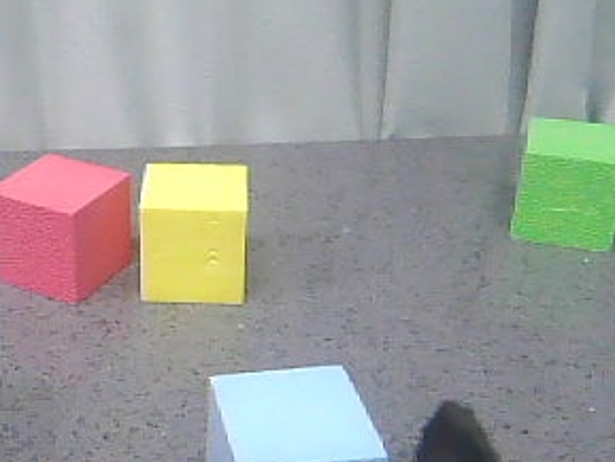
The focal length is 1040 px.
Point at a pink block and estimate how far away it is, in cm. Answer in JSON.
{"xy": [60, 213], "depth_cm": 57.7}
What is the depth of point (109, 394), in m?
0.53
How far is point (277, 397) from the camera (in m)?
0.43
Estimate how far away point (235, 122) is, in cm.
80.0
